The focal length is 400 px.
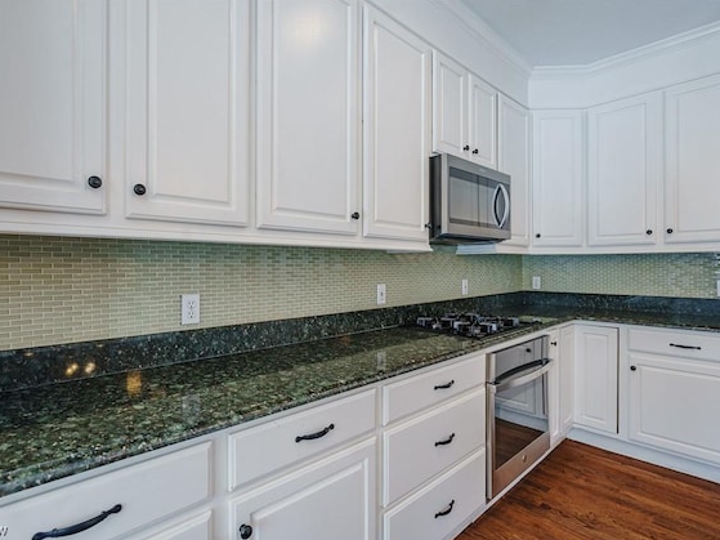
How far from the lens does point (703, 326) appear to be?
2.33 m

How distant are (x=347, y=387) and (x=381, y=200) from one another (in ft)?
2.75

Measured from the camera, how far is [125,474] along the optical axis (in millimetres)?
815

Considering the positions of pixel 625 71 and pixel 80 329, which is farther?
pixel 625 71

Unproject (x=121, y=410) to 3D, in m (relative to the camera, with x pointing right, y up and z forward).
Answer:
(-0.59, -0.35, 0.98)

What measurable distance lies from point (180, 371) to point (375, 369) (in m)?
0.65

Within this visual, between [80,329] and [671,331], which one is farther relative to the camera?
[671,331]

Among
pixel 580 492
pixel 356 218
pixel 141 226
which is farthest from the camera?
pixel 580 492

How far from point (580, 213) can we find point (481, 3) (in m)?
1.59

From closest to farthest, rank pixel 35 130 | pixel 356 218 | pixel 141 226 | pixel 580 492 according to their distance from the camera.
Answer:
pixel 35 130, pixel 141 226, pixel 356 218, pixel 580 492

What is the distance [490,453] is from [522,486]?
55 cm

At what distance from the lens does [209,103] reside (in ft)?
3.91

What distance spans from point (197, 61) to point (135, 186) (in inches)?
16.5

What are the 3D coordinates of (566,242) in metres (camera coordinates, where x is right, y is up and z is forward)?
(1.49, 0.20, 2.97)

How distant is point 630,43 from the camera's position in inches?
101

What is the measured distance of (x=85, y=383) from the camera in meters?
1.18

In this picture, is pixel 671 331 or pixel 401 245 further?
pixel 671 331

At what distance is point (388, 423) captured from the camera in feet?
4.66

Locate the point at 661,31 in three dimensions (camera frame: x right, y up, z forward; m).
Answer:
(1.78, 1.41, 2.44)

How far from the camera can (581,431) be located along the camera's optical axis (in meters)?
2.81

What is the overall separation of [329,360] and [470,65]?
5.95 ft

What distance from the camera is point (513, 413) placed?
2091 millimetres

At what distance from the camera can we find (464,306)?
9.25 ft
